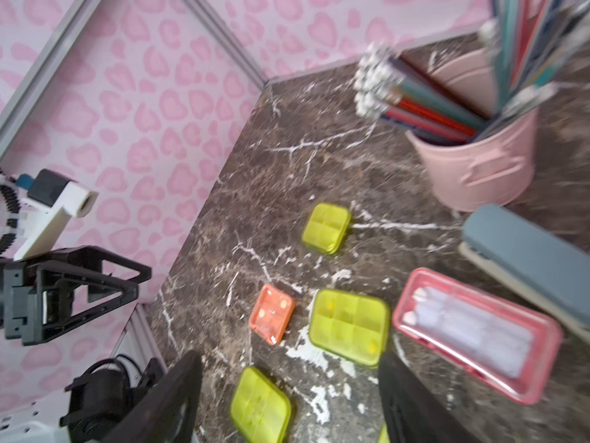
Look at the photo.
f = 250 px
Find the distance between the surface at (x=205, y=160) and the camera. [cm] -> 74.3 cm
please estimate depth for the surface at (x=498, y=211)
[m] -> 0.212 m
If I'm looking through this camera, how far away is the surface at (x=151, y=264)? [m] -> 0.705 m
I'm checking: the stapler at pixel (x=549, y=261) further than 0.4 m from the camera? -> no
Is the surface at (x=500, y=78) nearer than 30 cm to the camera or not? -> yes
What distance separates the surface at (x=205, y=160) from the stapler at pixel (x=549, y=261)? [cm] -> 74.7 cm
